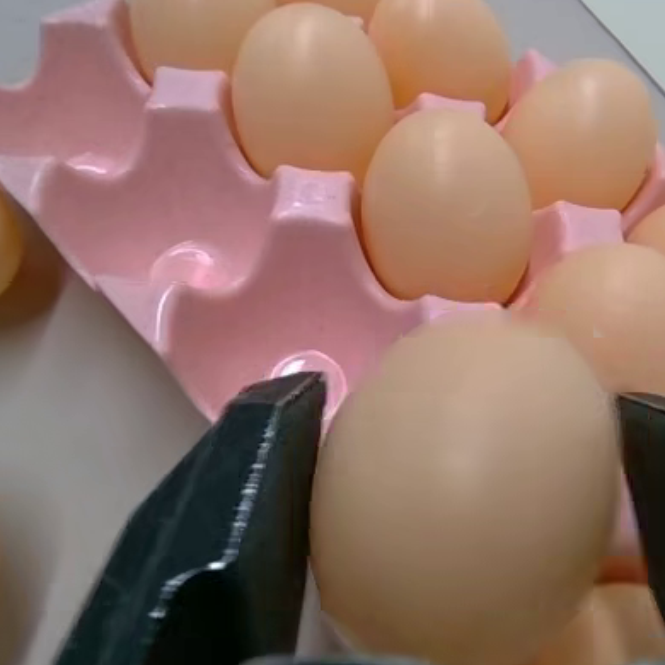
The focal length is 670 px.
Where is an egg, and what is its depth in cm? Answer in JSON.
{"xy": [464, 483], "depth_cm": 7.7}
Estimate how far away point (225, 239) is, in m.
0.158
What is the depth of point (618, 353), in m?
0.126
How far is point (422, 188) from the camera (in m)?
0.136
